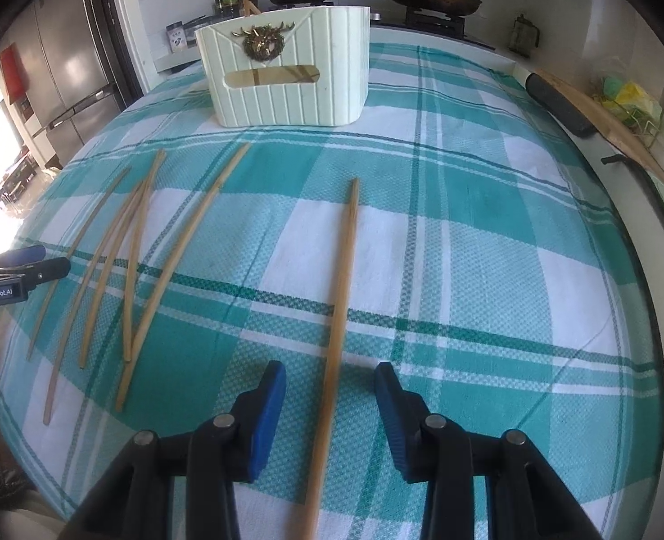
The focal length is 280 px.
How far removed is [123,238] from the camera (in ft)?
0.582

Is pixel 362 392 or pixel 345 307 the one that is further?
pixel 345 307

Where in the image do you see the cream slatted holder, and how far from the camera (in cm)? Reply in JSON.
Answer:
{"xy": [288, 77], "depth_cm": 21.2}

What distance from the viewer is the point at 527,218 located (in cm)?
17.6

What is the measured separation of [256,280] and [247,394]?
7.6cm

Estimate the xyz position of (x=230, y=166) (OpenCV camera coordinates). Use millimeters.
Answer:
(-86, -89, 214)

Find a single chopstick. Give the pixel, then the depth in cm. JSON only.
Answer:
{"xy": [339, 298], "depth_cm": 14.4}

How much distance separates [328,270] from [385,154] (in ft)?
0.413

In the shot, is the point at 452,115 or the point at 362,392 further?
the point at 452,115

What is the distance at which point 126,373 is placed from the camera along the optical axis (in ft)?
0.389

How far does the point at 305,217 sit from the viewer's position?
17.7 cm

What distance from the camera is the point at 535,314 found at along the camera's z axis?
133 mm

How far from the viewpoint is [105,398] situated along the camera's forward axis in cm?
10.9

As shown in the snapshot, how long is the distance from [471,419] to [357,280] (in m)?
0.094

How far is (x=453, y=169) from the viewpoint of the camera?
0.207 m

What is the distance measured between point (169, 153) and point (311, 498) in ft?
1.057

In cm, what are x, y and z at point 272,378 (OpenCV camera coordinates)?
(-2.3, 4.2, 9.9)

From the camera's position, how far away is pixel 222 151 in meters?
0.230
